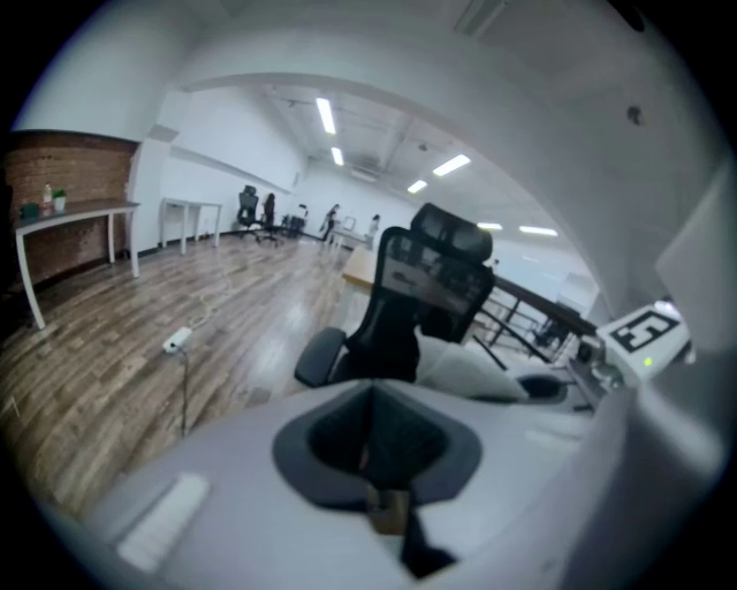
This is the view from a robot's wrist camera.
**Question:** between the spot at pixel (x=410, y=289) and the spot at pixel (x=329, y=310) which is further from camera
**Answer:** spot at pixel (x=329, y=310)

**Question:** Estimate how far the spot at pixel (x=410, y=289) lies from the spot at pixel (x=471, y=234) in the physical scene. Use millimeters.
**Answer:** 350

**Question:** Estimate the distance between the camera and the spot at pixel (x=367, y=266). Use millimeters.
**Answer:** 959

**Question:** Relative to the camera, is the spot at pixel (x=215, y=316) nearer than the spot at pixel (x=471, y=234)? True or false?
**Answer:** false

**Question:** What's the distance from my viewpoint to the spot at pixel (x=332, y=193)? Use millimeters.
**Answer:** 5355

